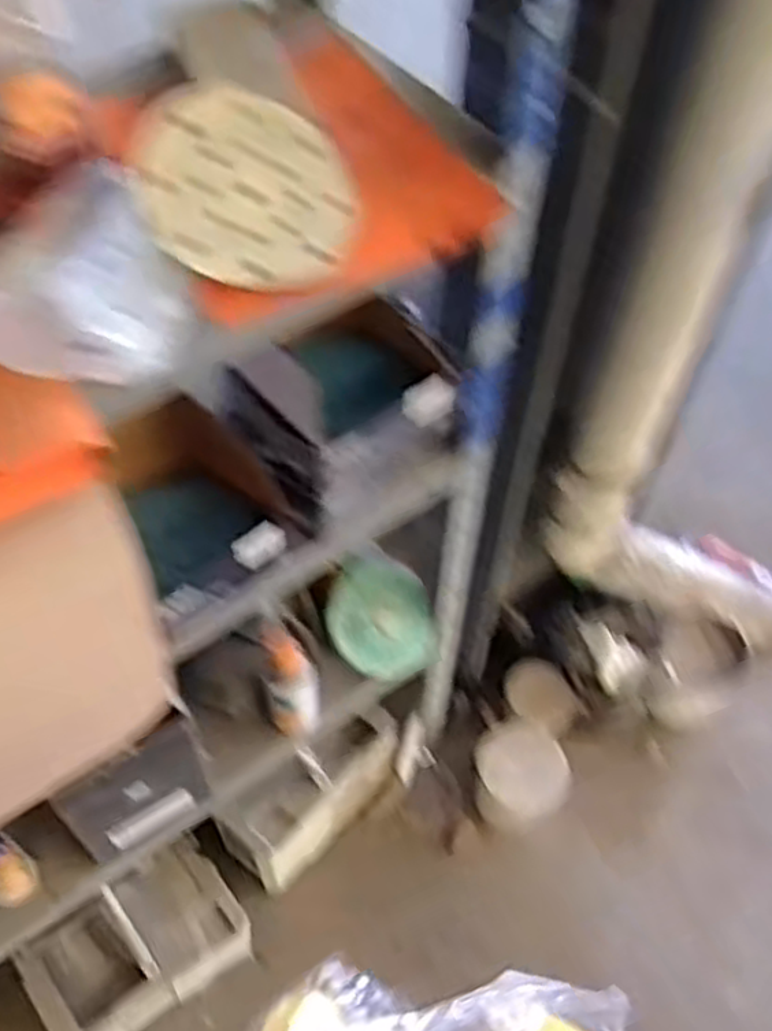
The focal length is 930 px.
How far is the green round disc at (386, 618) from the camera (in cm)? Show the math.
Endpoints: (383, 552), (383, 686)
True span ≈ 17.0 cm
Span in the image = 686 - 552 = 134 px
Depth = focal length * true span / span in the image = 930 * 17.0 / 134 = 118.0 cm
